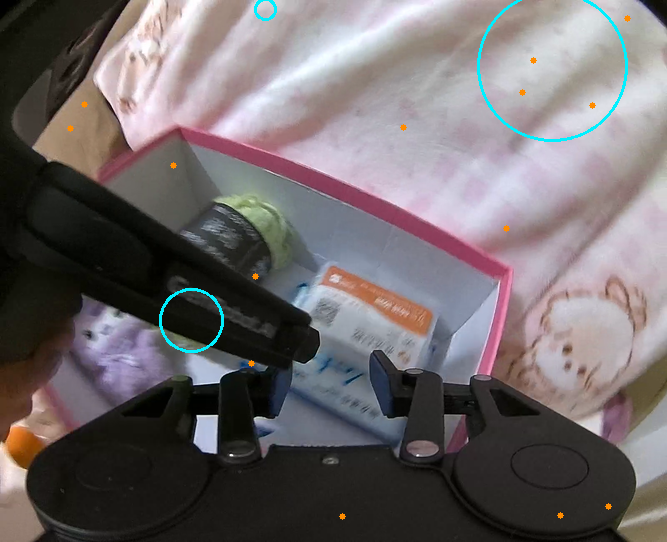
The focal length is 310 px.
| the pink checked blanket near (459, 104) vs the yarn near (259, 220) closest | The pink checked blanket. |
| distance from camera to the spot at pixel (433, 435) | 2.4 in. |
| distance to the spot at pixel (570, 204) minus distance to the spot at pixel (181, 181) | -3.8 in. |
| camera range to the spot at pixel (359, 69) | 7.5 in. |
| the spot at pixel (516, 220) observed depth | 6.7 in. |
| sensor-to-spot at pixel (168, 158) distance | 8.5 in. |
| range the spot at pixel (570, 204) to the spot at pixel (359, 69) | 6.9 in. |
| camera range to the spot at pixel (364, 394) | 7.6 in. |
